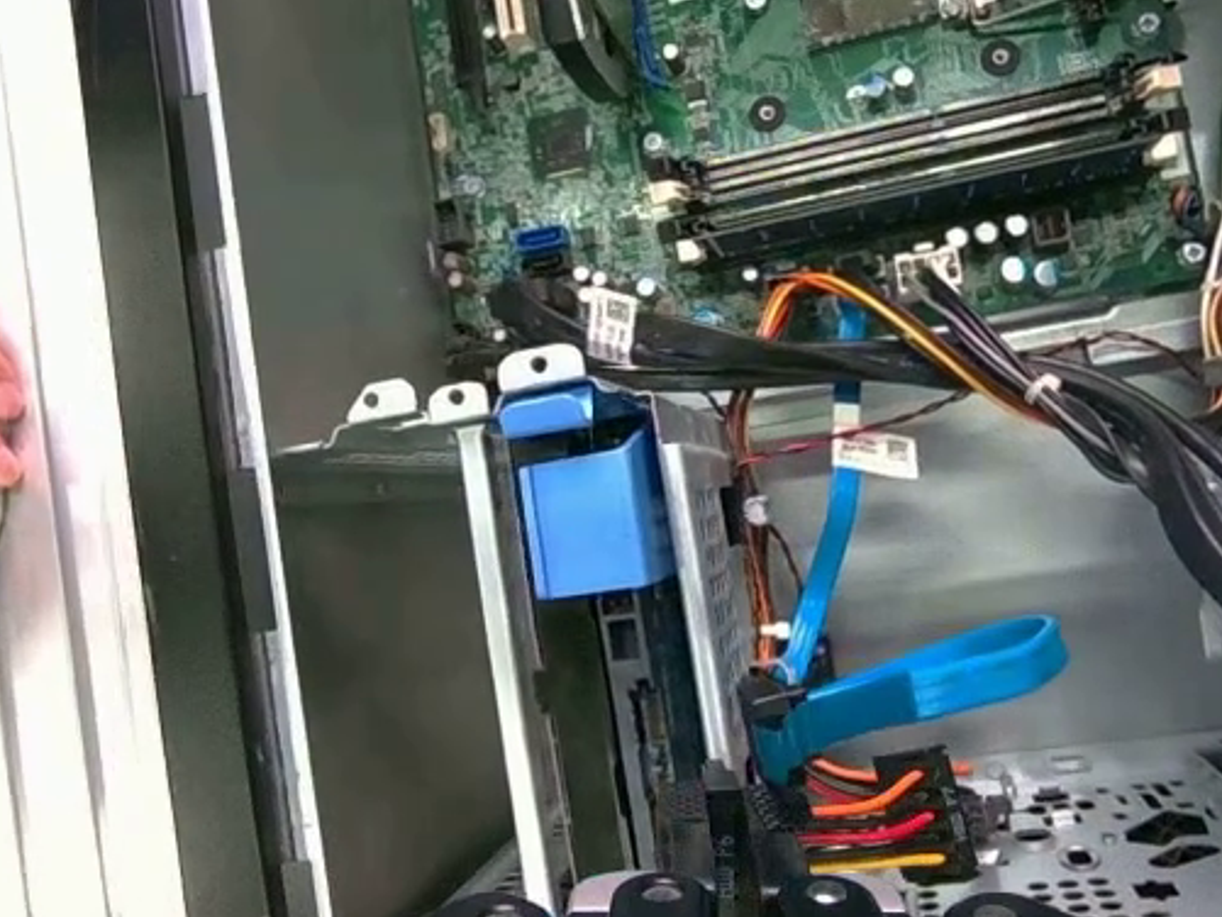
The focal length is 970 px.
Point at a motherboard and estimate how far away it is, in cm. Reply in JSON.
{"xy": [711, 76], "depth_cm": 32.6}
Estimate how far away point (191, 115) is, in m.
0.19
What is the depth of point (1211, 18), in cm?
30.1
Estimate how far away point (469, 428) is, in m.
0.19
